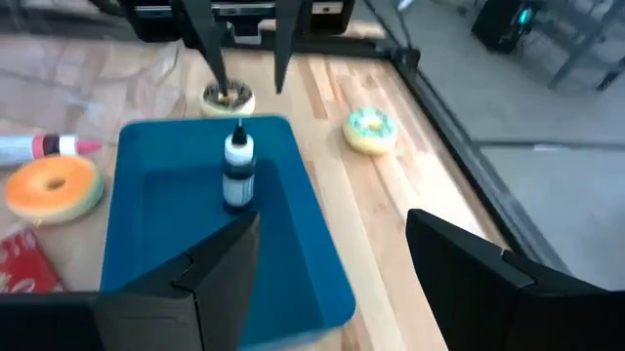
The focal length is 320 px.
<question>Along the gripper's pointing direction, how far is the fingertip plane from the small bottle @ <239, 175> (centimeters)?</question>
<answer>19.5</answer>
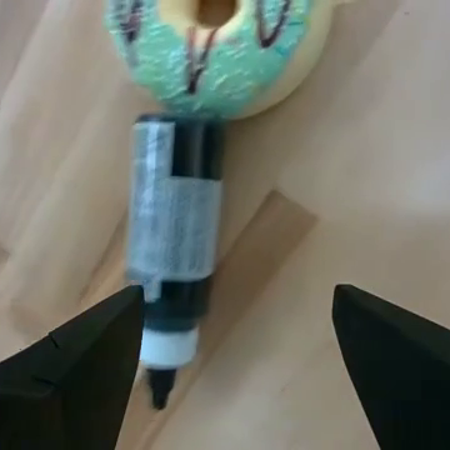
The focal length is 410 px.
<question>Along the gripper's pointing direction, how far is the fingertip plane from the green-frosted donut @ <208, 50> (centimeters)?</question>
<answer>5.2</answer>
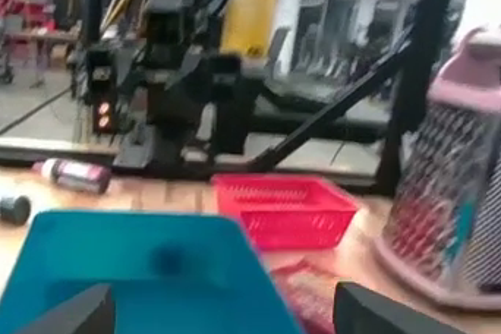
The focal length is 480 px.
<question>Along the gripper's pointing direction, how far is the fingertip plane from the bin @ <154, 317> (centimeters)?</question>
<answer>25.4</answer>
